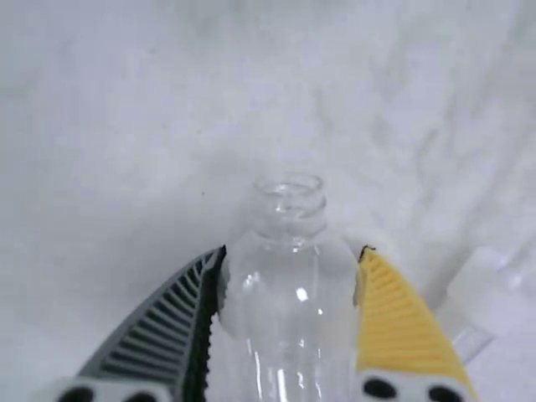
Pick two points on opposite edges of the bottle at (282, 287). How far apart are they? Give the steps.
Physical span ≈ 4.7 cm
Edge pixels: (219, 287), (354, 287)
Span in pixels = 354 - 219 = 135 px
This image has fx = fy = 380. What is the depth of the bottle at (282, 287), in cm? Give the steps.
Depth = focal length · physical span / span in pixels = 380 · 4.7 / 135 = 13.2 cm
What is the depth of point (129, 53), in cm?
11.4
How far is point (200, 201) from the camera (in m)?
0.130
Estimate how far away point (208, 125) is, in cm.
12.0
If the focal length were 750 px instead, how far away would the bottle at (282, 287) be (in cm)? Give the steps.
Depth = focal length · physical span / span in pixels = 750 · 4.7 / 135 = 26.1 cm
